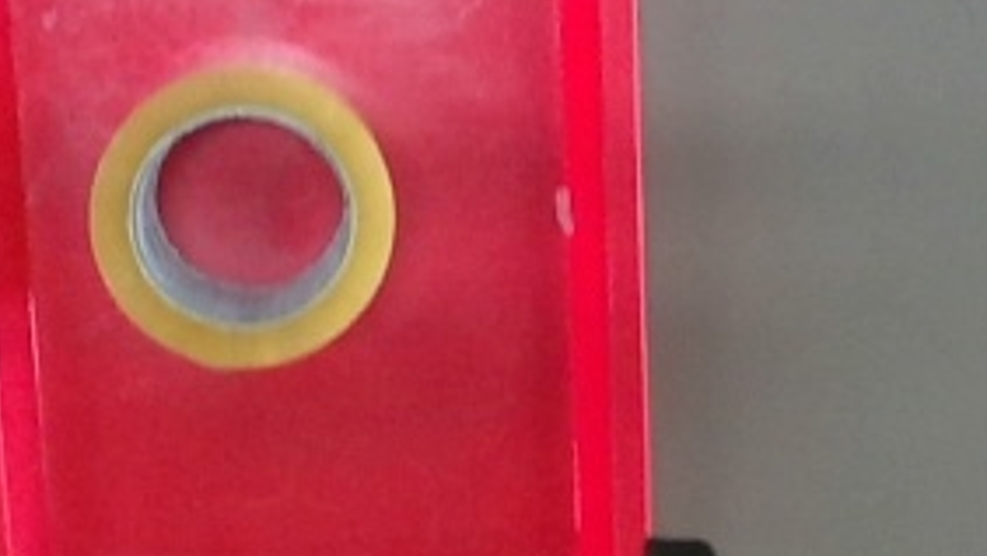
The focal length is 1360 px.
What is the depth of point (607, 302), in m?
0.53
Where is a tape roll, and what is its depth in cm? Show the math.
Position in the image: (232, 326)
Edge pixels: (92, 216), (393, 216)
Apparent span = 393 − 92 = 301 px
Actual span ≈ 11.0 cm
Depth = focal length × actual span ÷ apparent span = 1360 × 11.0 ÷ 301 = 49.7 cm
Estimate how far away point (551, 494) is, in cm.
55.7
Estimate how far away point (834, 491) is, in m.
0.56
